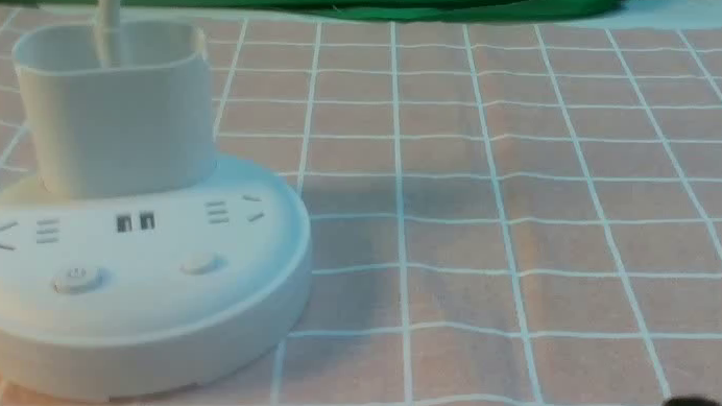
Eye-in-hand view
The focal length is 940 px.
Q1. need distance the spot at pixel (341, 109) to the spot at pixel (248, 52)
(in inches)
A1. 3

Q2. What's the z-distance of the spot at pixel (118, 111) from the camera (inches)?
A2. 14

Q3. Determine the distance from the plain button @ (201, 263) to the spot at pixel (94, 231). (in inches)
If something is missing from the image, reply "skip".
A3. 2

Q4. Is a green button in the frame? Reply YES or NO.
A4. NO

